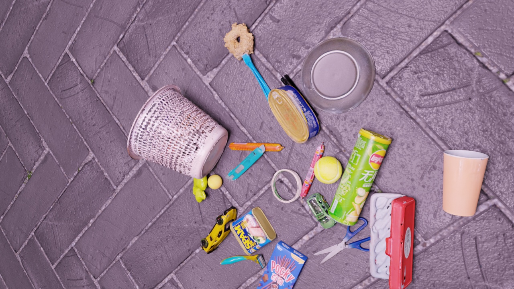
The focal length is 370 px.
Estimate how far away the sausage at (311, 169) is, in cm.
90.8
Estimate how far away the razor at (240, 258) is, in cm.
101.9
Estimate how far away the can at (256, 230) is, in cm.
97.8
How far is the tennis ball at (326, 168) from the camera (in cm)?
86.6
